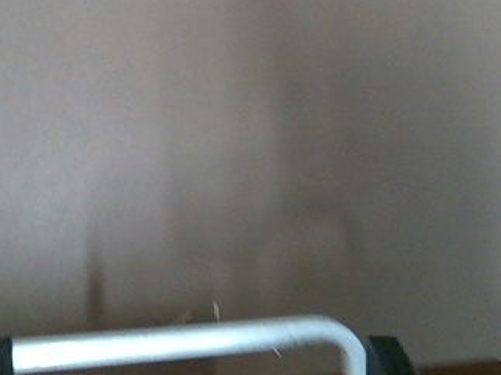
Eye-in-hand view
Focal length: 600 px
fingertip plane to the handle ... 12 cm.
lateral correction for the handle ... 9 cm to the left.
